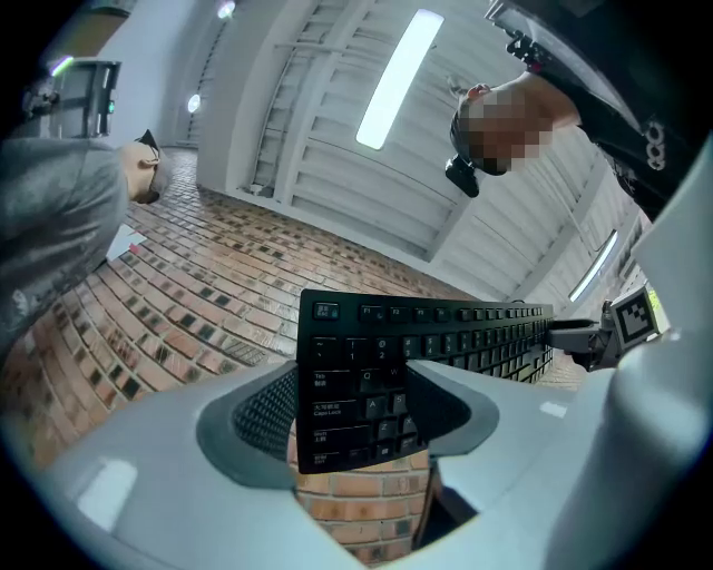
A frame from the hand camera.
Verify: the point at (320,342) has smaller depth from the camera than the point at (342,283).
Answer:
Yep.
Can you see the key rows?
Answer:
Yep.
Roughly how far is the point at (489,241) from the point at (210,267) in the actual scene (cm)? Digits only.
Answer:
226.0
